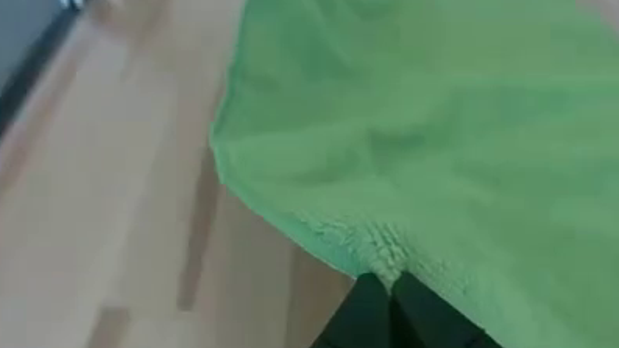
The camera is separated from point (x=580, y=170) by 278 mm.
Of the two, point (x=148, y=167) and point (x=579, y=326), the farther is point (x=148, y=167).
Measured from the camera, point (x=573, y=103) is 318 mm away.
Point (x=95, y=234) is at a depth of 270 mm.
The camera depth at point (x=175, y=164) is 304 mm.
Measured from the camera, point (x=148, y=231) is 270 mm away.
